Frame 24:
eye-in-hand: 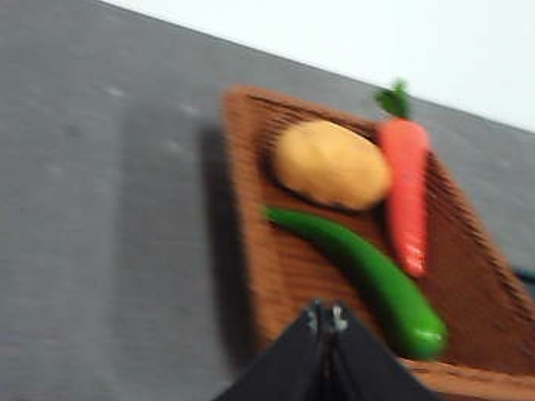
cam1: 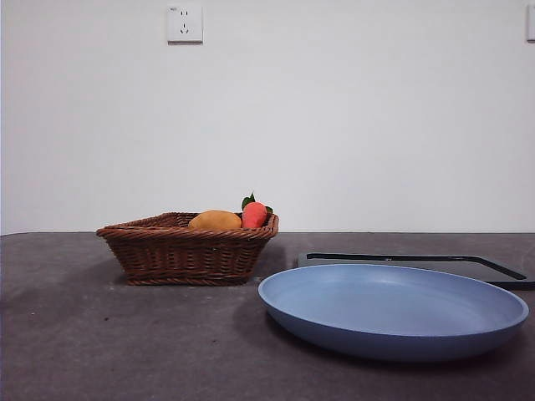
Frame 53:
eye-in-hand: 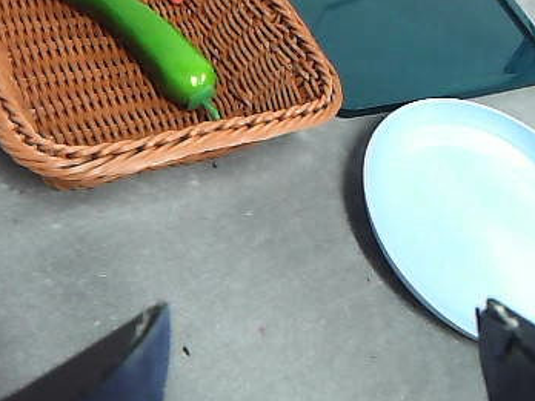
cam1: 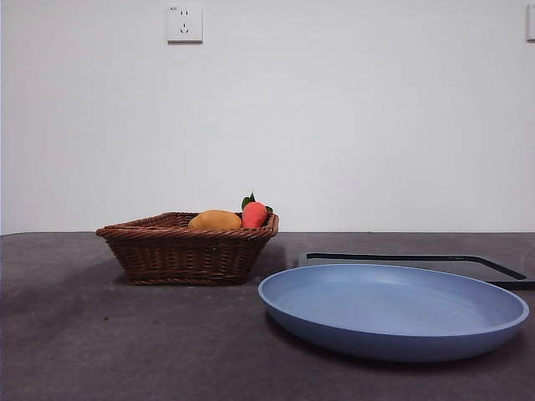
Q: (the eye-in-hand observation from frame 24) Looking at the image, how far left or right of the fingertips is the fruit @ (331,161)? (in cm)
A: right: 0.3
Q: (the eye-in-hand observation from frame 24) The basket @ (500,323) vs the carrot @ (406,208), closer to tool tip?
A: basket
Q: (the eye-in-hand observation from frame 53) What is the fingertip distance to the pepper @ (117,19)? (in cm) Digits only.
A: 33.6
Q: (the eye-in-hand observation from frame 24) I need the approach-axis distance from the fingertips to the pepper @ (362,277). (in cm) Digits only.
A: 29.4
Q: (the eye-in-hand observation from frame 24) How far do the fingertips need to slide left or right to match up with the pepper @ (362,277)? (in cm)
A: right: 2.3
